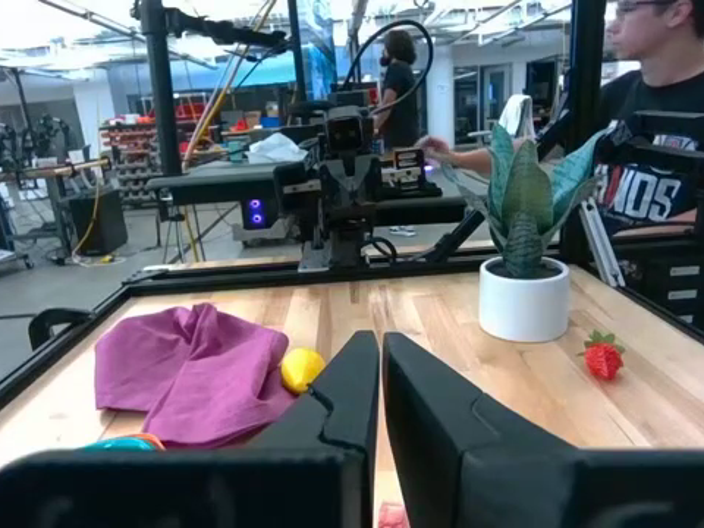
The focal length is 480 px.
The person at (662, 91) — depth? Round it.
The person at (662, 91) sits about 85 centimetres away.
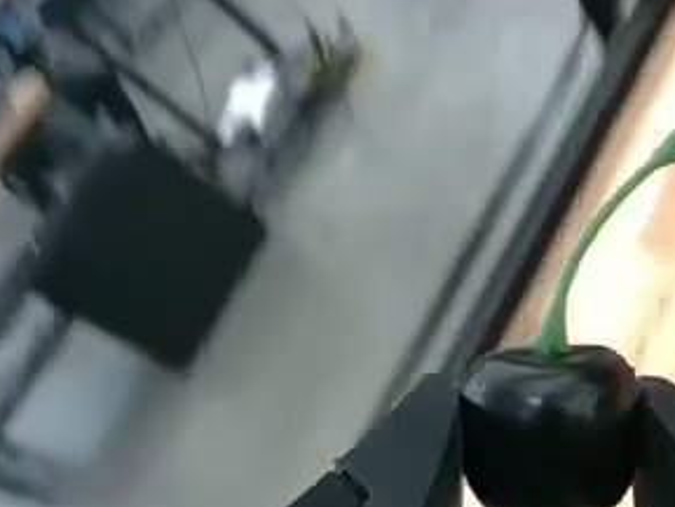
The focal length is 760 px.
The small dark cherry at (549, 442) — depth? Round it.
The small dark cherry at (549, 442) sits about 9 centimetres away.
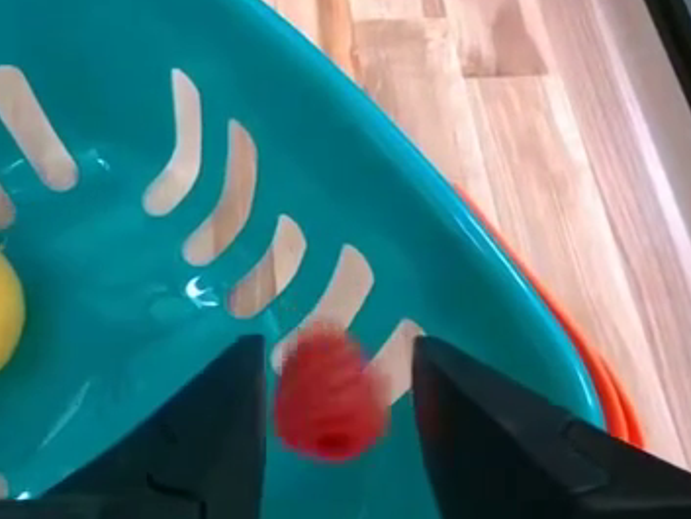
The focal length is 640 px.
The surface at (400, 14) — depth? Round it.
The surface at (400, 14) sits about 29 centimetres away.
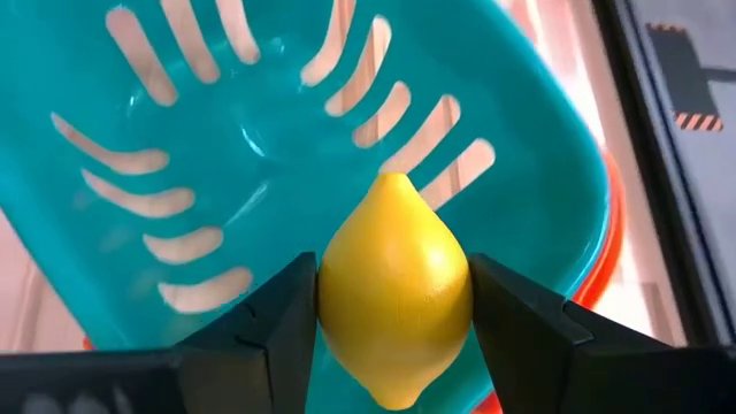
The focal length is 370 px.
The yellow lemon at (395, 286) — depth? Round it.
The yellow lemon at (395, 286) sits about 9 centimetres away.
